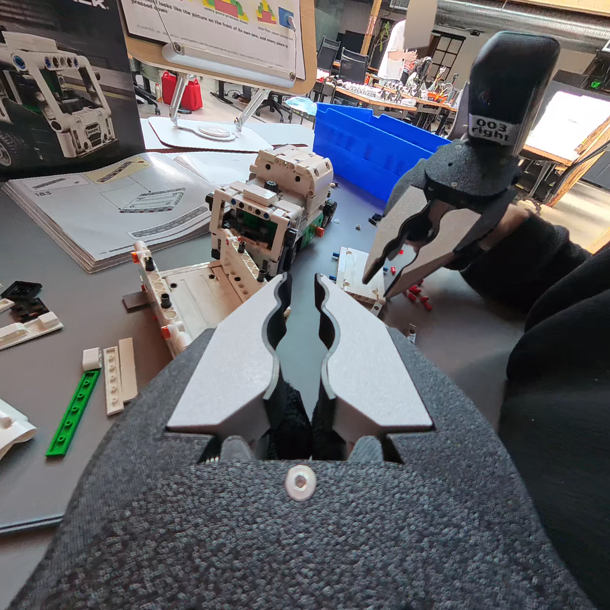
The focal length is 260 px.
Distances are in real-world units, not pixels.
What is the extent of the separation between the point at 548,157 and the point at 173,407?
2.93 m

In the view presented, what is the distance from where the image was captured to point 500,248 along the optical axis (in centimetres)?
29.6

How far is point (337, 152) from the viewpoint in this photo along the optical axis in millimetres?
520

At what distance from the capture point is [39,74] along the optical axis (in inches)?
10.13

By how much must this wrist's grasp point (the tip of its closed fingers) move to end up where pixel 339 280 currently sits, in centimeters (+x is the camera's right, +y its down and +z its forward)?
(3.8, -1.3, 12.7)

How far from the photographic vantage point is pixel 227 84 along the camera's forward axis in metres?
4.63

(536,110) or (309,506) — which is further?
(536,110)

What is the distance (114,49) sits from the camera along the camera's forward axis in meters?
0.29

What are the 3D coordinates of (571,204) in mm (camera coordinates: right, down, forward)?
(4426, -1674, 4247)

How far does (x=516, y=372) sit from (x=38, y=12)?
55.2 cm

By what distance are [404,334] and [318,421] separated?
0.13 metres

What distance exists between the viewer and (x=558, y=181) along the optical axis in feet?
7.86

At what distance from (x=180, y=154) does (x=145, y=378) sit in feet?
1.38

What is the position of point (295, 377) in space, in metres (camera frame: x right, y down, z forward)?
(-0.007, 0.056, 0.195)

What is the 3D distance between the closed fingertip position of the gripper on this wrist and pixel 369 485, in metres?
0.12

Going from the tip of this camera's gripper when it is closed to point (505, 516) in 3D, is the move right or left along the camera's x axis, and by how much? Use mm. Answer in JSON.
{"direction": "right", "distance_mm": 38}

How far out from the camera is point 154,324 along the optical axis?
0.656 ft

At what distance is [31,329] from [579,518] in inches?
13.72

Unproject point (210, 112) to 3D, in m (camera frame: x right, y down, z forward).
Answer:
(-1.255, -2.563, 3.409)

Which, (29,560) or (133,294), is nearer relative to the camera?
(29,560)

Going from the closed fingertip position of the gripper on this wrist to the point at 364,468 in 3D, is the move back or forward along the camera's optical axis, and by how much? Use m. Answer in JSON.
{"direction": "back", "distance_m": 0.101}

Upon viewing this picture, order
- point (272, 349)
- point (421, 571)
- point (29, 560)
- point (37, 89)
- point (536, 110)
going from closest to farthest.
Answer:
point (421, 571) → point (272, 349) → point (29, 560) → point (536, 110) → point (37, 89)

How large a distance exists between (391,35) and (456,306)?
4.18 metres

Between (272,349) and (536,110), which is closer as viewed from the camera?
(272,349)

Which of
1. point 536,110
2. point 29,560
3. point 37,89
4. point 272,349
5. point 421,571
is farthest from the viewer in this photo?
point 37,89

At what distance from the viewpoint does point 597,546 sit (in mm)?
127

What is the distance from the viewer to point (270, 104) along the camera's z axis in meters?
4.05
